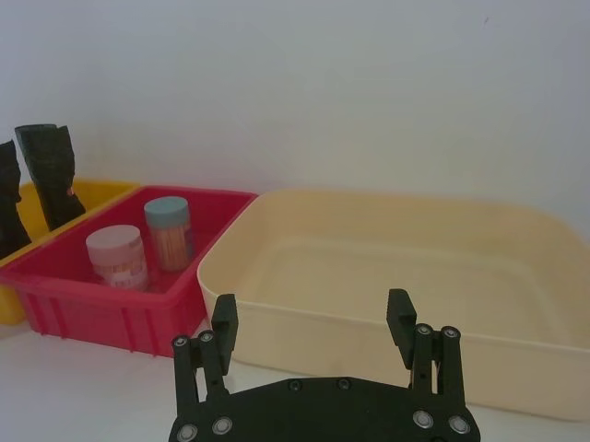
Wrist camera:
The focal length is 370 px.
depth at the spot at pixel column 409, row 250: 48.4 centimetres
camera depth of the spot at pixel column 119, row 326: 32.0 centimetres
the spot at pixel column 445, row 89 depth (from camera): 42.3 centimetres
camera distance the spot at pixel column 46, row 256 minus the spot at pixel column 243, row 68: -9.3 centimetres
